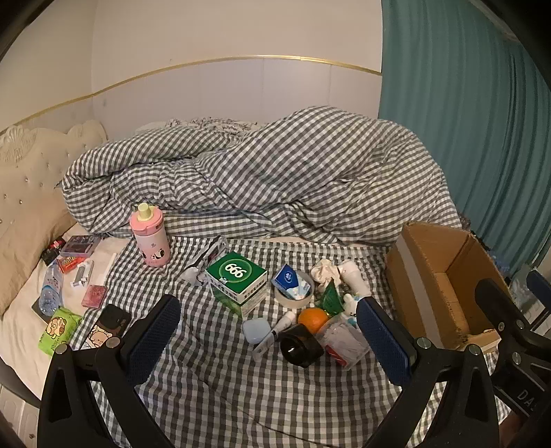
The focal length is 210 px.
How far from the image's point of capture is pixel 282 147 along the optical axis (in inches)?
17.96

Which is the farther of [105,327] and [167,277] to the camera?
[167,277]

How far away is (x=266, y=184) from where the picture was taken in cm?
50.4

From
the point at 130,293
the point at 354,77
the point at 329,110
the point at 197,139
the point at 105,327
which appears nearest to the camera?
the point at 105,327

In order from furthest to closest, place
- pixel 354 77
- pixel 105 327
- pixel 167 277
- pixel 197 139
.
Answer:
1. pixel 354 77
2. pixel 197 139
3. pixel 167 277
4. pixel 105 327

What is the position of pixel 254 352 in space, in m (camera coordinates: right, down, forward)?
(-0.035, 0.217, 0.315)

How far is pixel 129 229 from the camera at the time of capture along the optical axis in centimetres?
52.0

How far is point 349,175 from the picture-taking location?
501mm

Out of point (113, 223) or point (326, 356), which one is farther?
point (113, 223)

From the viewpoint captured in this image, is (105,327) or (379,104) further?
(379,104)

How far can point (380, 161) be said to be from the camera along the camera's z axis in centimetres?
51.7

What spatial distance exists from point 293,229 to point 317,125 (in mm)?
279

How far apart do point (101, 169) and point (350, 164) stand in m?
0.669

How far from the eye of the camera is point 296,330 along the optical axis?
32.0cm

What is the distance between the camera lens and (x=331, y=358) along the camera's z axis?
1.011 ft

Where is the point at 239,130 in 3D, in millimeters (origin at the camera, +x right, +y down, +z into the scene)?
(-126, -334, 706)

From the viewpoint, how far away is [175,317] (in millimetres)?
92

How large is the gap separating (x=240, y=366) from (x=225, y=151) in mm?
446

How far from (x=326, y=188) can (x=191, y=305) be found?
15.67 inches

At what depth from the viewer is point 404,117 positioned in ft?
3.788

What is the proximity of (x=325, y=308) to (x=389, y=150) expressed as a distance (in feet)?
1.505

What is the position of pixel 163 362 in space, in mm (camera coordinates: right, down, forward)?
(-191, 236, 275)

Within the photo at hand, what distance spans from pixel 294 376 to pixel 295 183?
406mm
